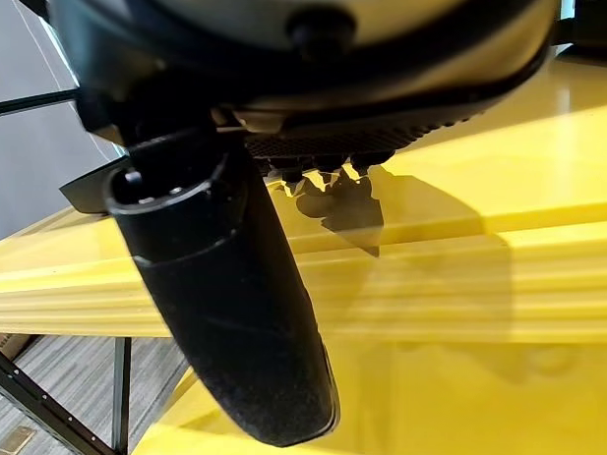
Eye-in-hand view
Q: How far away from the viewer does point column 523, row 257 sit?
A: ~9.2 centimeters
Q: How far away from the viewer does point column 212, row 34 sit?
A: ~4.6 centimeters
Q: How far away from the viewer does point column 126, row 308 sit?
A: ~16.0 centimeters
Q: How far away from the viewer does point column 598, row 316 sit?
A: ~9.1 centimeters
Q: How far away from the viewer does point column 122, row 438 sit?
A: ~56.6 centimeters
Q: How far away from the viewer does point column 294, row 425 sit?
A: ~8.3 centimeters
